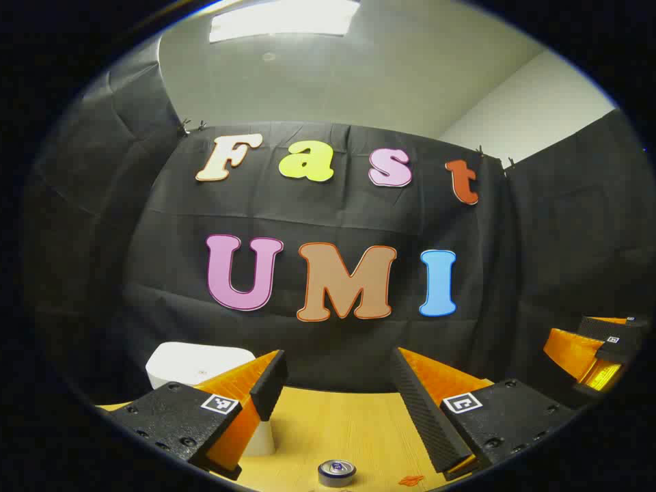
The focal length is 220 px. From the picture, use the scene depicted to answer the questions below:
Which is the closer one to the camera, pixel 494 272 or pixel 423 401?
pixel 423 401

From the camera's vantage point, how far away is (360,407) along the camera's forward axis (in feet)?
1.647

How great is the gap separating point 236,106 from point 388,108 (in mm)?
1491

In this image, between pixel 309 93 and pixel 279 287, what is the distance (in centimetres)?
189.8

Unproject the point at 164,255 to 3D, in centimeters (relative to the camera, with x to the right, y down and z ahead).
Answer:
(-67.3, 4.0, 70.1)

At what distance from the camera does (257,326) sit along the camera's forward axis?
0.685 meters

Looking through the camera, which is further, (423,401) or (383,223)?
(383,223)

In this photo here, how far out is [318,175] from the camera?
0.814 meters

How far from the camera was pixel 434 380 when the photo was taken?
0.282 ft

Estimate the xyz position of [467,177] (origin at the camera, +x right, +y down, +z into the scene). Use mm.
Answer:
(584, -334, 731)

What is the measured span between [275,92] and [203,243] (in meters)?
1.756

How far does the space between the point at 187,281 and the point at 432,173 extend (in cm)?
109.0

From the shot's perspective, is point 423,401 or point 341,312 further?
point 341,312

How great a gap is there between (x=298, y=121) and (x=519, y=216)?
110.7 centimetres

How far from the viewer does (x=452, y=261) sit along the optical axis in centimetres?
68.3

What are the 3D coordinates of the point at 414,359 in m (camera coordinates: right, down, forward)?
(0.056, 0.086, 0.116)

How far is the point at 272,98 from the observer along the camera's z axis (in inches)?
60.91

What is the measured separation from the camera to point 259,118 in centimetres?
179.0

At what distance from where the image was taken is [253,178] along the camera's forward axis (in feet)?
2.653

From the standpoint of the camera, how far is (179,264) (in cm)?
70.6

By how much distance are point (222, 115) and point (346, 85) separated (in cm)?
131.1
